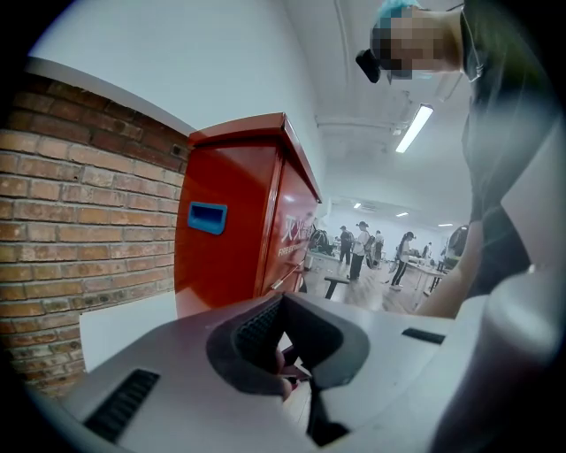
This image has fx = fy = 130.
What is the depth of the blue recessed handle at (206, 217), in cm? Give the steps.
Actual span: about 3.7 cm
Opposite edges: (205, 231), (208, 203)
Span in the image = sqrt((208 - 205)^2 + (231 - 203)^2) = 28 px
Depth = focal length * actual span / span in the image = 130 * 3.7 / 28 = 17.2 cm
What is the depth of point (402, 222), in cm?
285.8
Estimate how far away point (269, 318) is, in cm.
8.3
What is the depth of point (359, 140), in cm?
209.1
